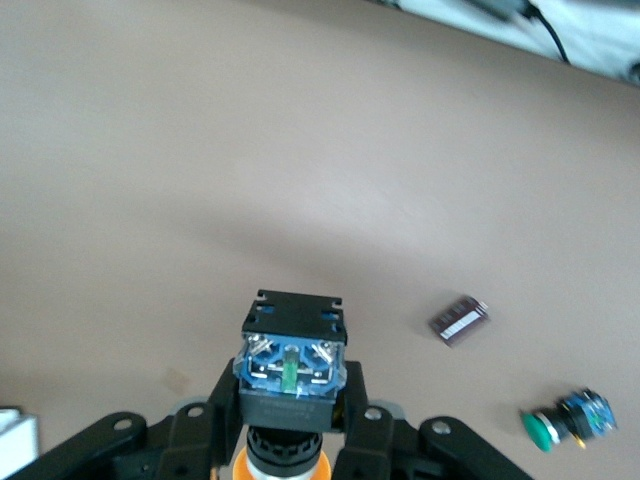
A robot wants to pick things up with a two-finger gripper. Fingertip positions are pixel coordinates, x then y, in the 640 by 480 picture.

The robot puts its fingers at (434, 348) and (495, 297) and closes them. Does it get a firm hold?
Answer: Yes

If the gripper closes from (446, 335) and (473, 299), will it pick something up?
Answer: No

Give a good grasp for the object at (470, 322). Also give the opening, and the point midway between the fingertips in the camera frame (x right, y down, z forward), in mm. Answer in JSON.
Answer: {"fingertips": [[445, 301], [474, 334]], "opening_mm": 48, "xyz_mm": [146, 81, 409]}

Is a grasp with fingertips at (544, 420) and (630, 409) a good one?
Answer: No

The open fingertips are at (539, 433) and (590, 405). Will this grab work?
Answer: No

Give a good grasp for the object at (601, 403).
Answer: [[555, 393], [575, 445]]

